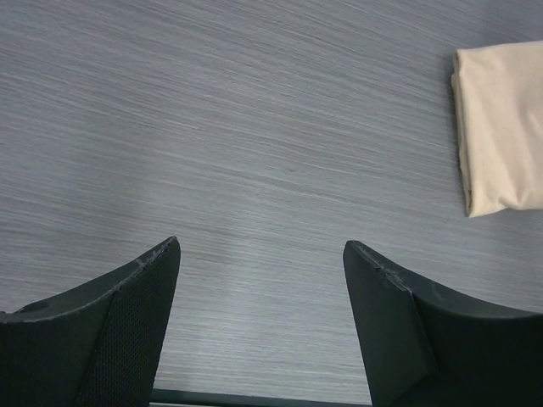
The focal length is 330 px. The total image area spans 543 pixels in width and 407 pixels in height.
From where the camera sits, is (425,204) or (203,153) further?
(425,204)

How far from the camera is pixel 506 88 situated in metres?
0.457

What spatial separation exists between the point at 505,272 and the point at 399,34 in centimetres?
35.6

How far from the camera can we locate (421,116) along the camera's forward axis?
1.452 feet

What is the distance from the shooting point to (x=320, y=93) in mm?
406

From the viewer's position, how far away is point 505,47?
0.461 metres

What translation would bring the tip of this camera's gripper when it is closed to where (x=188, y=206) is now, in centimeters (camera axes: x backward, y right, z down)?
(-19.9, -8.4, -1.7)

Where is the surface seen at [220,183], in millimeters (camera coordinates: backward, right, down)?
(-360, -56, -24)

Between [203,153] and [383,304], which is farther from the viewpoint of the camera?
[203,153]

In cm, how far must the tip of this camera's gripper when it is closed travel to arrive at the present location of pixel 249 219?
21.5

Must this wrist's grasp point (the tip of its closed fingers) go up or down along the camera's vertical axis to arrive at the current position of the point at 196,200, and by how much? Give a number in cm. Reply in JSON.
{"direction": "up", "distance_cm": 2.3}

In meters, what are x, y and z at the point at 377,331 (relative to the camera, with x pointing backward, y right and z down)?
(-0.107, 0.034, 0.041)

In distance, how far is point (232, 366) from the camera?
1.116 ft

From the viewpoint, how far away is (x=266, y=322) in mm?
355

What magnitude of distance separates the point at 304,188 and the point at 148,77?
0.208 m

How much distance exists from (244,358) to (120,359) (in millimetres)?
283

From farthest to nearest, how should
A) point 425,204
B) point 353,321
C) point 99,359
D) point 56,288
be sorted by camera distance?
point 425,204 > point 353,321 > point 56,288 > point 99,359

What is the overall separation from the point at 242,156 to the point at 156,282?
0.876 ft

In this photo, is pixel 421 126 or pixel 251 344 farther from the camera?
pixel 421 126

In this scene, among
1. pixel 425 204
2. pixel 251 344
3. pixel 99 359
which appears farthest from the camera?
pixel 425 204

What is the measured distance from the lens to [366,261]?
0.390 ft

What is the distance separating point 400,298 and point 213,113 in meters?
0.322

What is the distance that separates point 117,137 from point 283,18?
0.806 ft

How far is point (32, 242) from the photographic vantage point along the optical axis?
0.306 metres

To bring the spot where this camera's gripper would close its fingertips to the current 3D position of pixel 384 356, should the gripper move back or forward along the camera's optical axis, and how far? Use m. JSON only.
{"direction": "back", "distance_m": 0.048}

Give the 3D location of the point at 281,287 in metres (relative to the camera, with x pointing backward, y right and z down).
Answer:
(-0.364, 0.010, 0.089)

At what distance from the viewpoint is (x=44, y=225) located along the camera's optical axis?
1.018 feet
